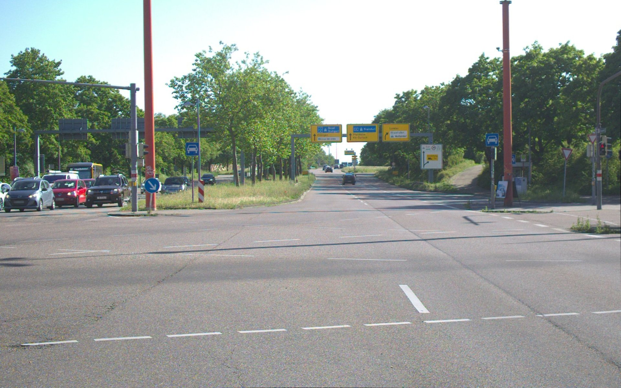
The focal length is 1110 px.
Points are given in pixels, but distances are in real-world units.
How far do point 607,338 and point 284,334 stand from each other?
3173 mm

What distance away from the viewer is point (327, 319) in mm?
12005

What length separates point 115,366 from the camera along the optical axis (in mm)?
9215

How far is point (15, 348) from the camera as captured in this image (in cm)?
1019

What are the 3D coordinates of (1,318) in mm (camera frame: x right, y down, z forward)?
(-3343, 1390, 12066)

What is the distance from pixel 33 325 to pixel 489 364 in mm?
4958

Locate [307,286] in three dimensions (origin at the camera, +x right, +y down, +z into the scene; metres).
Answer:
(-0.01, 1.34, 15.52)

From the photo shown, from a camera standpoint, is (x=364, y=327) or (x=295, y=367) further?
(x=364, y=327)

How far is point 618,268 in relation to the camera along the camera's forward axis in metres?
18.8

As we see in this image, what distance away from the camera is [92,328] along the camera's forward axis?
11.4 meters

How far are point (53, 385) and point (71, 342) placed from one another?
223 cm

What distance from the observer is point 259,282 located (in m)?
15.9

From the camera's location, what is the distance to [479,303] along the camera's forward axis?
1358 cm

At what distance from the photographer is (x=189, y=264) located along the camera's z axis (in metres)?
19.0

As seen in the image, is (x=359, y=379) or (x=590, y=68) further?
(x=590, y=68)

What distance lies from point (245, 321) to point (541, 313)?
11.5 ft

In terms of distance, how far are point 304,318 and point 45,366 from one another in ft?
12.1

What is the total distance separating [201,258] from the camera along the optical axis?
20.4 metres

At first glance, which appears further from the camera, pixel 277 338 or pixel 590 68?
pixel 590 68

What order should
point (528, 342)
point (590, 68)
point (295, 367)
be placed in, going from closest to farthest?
point (295, 367) < point (528, 342) < point (590, 68)

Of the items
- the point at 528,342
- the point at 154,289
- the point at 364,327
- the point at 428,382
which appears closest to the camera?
the point at 428,382

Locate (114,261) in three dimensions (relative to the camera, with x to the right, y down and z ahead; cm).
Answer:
(-344, 126, 1959)

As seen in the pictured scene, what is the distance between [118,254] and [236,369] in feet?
41.4
